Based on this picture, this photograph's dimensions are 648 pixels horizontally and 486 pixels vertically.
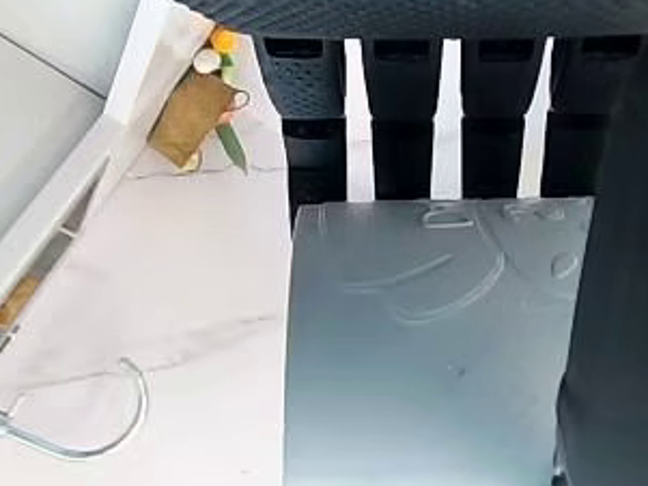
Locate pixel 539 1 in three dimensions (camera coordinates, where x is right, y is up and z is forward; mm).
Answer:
(24, 27, 67)

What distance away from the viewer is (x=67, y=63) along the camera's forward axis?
47.01 inches

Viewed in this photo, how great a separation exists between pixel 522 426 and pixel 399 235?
0.126 ft

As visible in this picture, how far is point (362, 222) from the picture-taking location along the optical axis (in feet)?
0.372

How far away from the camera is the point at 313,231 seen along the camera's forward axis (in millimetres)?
114

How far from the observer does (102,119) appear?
1.161m

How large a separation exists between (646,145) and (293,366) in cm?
6.5

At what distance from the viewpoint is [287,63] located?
4.76 inches

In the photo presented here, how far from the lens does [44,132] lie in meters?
1.155

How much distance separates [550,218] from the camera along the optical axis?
0.347 feet

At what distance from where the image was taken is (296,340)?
0.101 meters

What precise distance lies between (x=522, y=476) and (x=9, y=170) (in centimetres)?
116.0

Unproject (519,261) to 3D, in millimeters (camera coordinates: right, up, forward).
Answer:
(32, -3, 101)

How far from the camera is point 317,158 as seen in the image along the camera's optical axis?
5.62 inches

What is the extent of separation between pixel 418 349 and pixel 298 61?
0.192 ft

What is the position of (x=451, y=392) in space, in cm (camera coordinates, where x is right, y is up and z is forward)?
(1.8, -2.1, 9.1)
